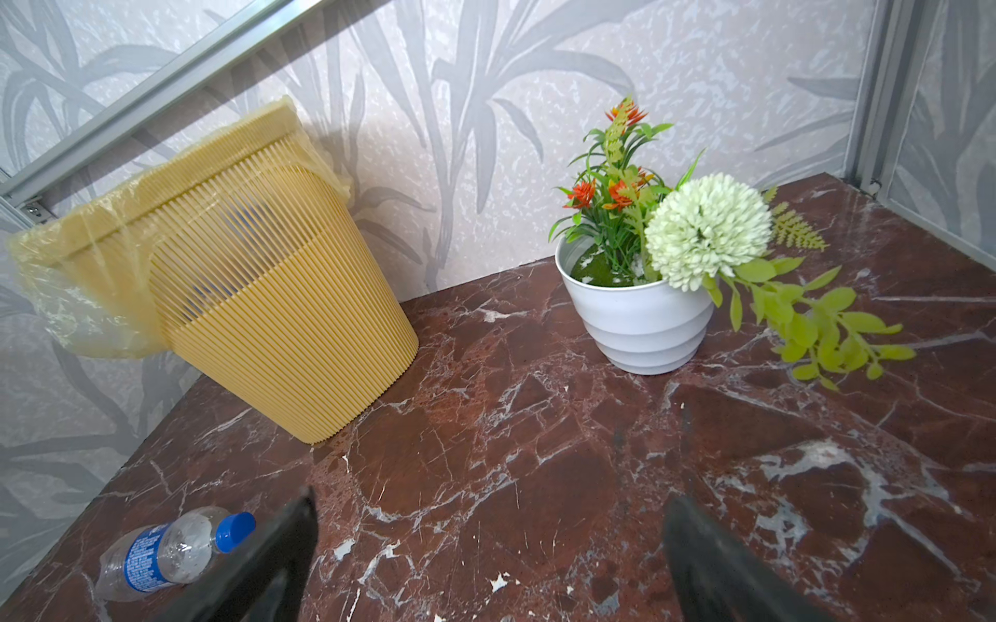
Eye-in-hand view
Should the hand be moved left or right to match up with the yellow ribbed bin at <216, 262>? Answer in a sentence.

Measured against the claw, the yellow ribbed bin at <216, 262> lies left.

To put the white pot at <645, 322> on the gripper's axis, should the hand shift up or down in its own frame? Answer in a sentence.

To aim directly at the white pot at <645, 322>, the end effector must shift, in its own frame, down.

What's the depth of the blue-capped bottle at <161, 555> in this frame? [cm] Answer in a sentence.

The estimated depth of the blue-capped bottle at <161, 555> from the camera is 33.1 centimetres.

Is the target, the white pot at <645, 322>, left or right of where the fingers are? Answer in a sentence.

Relative to the gripper, the white pot at <645, 322> is on the right.

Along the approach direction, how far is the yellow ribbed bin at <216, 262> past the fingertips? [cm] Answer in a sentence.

For the fingertips to be even with the yellow ribbed bin at <216, 262>, the arm must advance 23.9 centimetres.

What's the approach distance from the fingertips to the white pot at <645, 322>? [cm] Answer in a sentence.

Depth-wise, along the approach, the white pot at <645, 322> lies in front of the fingers by 17.2 centimetres.

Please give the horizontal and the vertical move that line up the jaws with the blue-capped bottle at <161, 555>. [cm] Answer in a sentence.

In the plane normal to the approach direction, the tool must move to align with the blue-capped bottle at <161, 555> by 30.4 centimetres to the left and 25.3 centimetres down.

